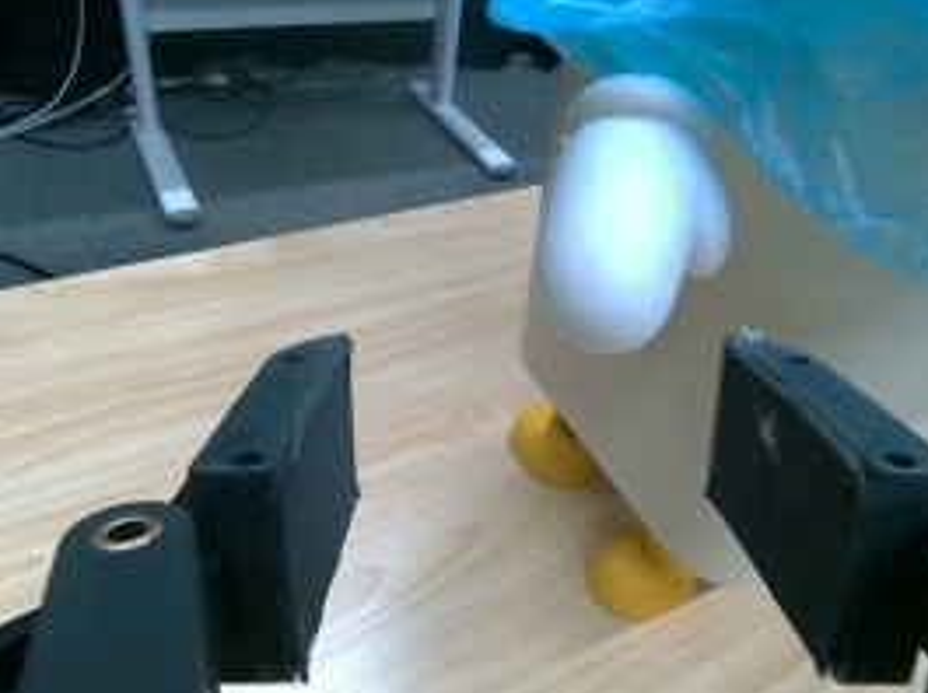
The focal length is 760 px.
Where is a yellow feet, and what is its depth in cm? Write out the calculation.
Position in the image: (642, 586)
Opposite edges: (604, 547), (668, 612)
Size in pixels = sqrt((668 - 604)^2 + (612 - 547)^2) = 91 px
True size ≈ 3.5 cm
Distance = focal length * true size / size in pixels = 760 * 3.5 / 91 = 29.2 cm
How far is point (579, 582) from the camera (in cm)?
31.9
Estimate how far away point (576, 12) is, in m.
0.139
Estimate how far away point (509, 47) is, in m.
2.346
